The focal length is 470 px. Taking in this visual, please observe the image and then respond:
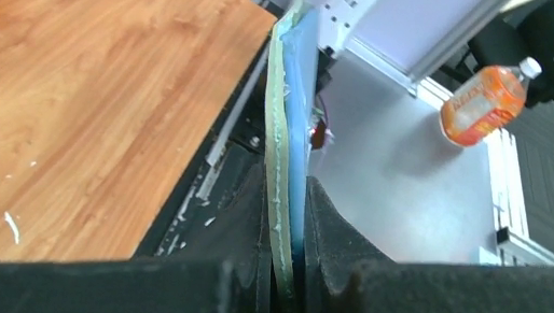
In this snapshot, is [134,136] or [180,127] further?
[180,127]

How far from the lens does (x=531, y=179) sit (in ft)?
8.443

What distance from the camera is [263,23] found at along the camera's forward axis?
2.644 ft

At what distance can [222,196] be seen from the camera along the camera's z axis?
584mm

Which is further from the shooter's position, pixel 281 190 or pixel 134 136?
pixel 134 136

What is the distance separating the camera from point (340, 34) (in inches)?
22.48

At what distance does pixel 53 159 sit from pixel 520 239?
0.735 m

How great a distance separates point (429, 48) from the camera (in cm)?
88.8

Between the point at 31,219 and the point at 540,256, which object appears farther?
the point at 540,256

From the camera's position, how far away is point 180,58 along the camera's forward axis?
668 millimetres

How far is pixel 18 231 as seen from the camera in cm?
45.4

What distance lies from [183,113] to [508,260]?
594mm

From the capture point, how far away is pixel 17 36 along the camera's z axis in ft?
1.836

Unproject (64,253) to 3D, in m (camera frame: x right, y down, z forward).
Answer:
(-0.206, 0.093, 0.464)

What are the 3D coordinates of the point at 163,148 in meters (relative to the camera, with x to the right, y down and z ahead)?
(-0.139, -0.010, 0.578)

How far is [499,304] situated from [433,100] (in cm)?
97.4

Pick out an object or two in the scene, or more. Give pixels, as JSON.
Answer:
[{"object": "holder", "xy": [286, 127]}]

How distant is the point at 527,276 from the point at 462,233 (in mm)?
806
